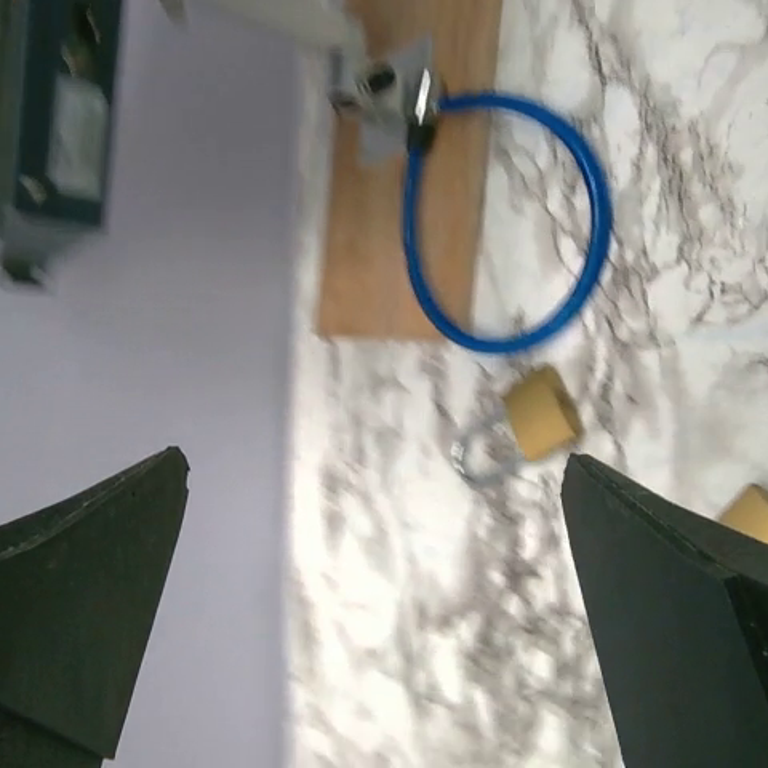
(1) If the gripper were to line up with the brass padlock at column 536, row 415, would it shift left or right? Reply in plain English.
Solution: From what I can see, right.
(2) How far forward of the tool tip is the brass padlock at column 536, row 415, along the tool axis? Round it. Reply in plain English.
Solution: Approximately 7 inches.
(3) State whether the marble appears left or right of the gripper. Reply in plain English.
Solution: The answer is right.
